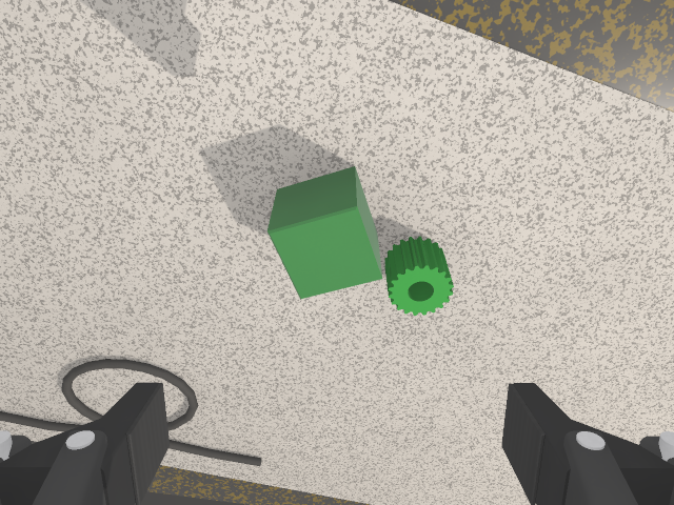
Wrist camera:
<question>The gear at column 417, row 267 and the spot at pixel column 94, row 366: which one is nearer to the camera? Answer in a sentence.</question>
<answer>Depth-wise, of the gear at column 417, row 267 and the spot at pixel column 94, row 366, the nearer is the gear at column 417, row 267.</answer>
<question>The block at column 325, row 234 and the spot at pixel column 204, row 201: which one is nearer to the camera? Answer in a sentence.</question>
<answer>Depth-wise, of the block at column 325, row 234 and the spot at pixel column 204, row 201, the nearer is the block at column 325, row 234.</answer>
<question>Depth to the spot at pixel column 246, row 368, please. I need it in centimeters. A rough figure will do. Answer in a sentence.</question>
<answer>Along the camera's viewing axis, the spot at pixel column 246, row 368 is 26cm out.</answer>
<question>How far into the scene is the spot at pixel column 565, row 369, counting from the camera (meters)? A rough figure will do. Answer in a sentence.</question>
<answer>The spot at pixel column 565, row 369 sits 0.25m from the camera.</answer>
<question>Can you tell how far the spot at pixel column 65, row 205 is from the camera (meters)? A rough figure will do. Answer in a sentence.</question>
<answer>The z-distance from the camera to the spot at pixel column 65, row 205 is 0.20m.</answer>
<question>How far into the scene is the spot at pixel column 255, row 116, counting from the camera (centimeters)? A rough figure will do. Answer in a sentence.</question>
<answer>The camera is separated from the spot at pixel column 255, row 116 by 18cm.</answer>
